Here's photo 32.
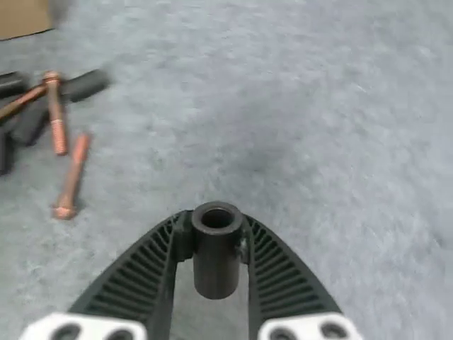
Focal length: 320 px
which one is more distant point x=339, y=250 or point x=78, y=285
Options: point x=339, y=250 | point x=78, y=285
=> point x=339, y=250
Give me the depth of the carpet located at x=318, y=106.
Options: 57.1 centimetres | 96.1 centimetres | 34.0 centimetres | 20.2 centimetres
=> 34.0 centimetres
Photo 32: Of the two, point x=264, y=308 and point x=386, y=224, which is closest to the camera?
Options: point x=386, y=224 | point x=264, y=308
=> point x=264, y=308
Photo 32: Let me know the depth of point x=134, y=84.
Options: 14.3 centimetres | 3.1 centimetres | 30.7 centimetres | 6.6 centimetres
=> 30.7 centimetres
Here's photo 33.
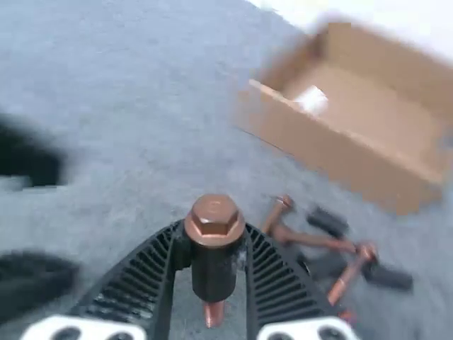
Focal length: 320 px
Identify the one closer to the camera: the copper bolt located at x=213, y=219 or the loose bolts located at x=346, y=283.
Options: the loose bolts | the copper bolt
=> the copper bolt
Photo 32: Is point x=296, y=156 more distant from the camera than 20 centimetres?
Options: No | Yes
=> Yes
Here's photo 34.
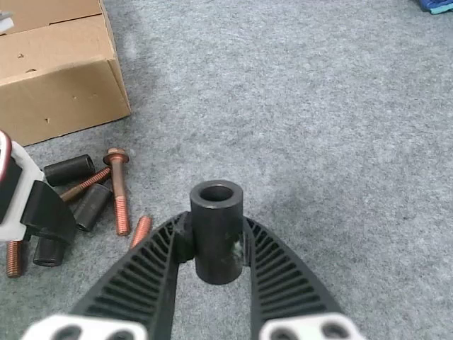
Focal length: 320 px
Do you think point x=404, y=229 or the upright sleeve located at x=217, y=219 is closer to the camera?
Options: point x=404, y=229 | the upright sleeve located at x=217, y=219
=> the upright sleeve located at x=217, y=219
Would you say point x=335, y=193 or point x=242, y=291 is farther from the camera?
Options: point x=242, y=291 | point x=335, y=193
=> point x=335, y=193
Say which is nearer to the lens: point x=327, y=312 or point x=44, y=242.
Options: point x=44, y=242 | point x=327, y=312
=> point x=327, y=312
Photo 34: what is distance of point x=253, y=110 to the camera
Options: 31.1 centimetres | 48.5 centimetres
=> 31.1 centimetres
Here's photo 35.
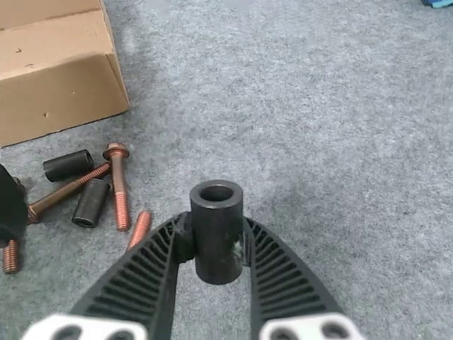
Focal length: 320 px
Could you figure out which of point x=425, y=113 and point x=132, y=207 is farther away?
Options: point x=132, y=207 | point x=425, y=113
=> point x=425, y=113
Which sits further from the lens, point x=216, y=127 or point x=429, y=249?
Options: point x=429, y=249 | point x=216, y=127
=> point x=216, y=127
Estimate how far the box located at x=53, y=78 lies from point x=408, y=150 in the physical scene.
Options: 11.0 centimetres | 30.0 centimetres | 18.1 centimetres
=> 30.0 centimetres
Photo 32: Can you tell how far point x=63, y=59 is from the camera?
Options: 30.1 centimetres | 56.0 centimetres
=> 30.1 centimetres
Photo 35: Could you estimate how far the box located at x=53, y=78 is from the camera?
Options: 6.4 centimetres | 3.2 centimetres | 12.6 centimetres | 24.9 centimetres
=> 24.9 centimetres
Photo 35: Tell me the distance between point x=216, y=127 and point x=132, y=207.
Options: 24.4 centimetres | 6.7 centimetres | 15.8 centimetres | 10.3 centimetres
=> 10.3 centimetres
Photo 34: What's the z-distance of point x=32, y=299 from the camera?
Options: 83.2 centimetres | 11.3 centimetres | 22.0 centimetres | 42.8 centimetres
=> 22.0 centimetres
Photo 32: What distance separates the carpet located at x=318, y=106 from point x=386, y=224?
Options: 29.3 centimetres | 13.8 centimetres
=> 13.8 centimetres
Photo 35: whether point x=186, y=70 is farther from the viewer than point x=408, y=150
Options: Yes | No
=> Yes
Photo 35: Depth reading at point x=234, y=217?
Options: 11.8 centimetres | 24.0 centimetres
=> 11.8 centimetres
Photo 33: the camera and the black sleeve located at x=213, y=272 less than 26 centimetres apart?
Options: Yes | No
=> Yes
